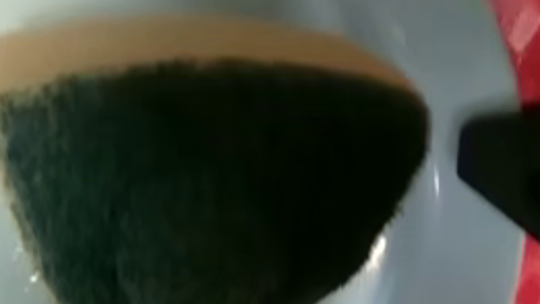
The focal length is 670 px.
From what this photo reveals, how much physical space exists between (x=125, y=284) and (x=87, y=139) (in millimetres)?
18

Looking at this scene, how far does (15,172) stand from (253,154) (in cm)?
2.9

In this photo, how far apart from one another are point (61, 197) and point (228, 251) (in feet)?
0.070

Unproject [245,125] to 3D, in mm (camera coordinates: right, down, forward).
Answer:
(-3, -3, 81)

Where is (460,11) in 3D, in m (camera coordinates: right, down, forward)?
(0.039, -0.029, 0.142)

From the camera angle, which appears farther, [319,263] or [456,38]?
[456,38]

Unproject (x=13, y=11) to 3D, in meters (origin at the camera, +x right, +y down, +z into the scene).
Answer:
(-0.044, -0.024, 0.111)

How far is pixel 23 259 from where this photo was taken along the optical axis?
0.125 meters

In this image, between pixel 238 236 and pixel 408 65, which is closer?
pixel 238 236

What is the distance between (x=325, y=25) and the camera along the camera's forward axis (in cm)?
14.1

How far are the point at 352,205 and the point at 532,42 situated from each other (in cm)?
11.1

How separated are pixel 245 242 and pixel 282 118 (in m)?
0.016

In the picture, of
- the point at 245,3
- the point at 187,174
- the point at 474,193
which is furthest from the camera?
the point at 474,193

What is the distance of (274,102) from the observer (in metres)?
0.082

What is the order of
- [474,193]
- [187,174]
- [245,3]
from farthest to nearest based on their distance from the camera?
[474,193], [245,3], [187,174]

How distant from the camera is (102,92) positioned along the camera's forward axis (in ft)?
0.259

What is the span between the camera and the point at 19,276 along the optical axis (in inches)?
4.93

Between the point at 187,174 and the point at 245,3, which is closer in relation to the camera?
the point at 187,174

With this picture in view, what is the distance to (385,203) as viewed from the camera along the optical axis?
9.0 centimetres

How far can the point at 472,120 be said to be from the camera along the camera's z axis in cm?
15.0

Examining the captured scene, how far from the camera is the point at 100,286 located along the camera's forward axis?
8.3 centimetres

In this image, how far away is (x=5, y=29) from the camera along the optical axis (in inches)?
4.38
